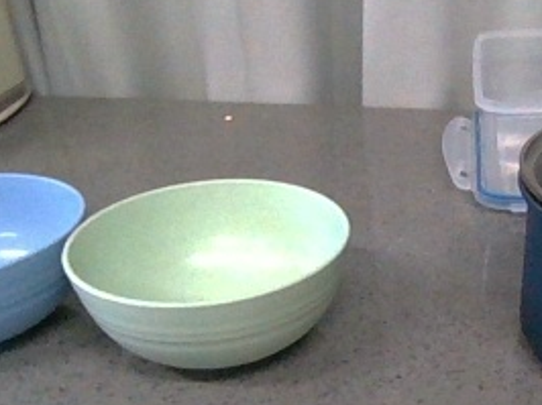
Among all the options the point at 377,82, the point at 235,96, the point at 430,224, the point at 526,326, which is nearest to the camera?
the point at 526,326

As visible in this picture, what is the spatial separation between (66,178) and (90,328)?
23.1 centimetres

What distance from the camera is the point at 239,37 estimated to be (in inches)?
30.54

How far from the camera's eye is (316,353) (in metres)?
0.398

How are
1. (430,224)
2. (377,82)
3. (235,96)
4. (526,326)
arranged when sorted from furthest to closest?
1. (235,96)
2. (377,82)
3. (430,224)
4. (526,326)

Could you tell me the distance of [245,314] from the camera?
13.83 inches

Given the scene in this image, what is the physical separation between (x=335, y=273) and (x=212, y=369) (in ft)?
0.234

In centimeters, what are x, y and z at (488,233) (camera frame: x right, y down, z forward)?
(13.8, 1.9, 50.8)

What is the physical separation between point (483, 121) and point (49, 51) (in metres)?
0.467

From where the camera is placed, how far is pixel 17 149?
72.1 cm

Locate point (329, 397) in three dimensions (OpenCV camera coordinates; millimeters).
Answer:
(26, 89, 364)

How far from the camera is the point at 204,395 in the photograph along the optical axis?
374 mm

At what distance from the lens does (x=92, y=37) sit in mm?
816

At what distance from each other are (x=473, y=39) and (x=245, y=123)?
214 mm

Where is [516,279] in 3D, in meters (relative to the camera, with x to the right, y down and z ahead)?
(0.140, 0.043, 0.449)

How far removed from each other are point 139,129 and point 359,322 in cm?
38.4

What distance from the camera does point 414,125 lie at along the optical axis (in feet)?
2.336

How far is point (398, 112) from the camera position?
2.441 feet

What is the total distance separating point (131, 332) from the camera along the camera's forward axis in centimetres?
36.3

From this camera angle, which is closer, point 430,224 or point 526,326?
point 526,326

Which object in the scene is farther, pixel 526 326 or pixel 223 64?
pixel 223 64

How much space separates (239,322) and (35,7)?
55.3 cm
